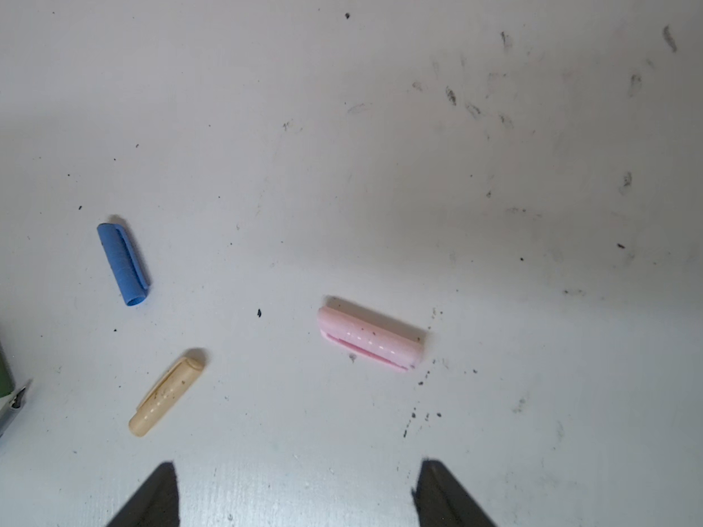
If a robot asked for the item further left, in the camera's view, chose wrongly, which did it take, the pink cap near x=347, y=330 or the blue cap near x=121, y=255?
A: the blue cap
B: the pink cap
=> B: the pink cap
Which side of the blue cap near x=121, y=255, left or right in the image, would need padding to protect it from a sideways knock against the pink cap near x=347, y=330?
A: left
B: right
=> B: right
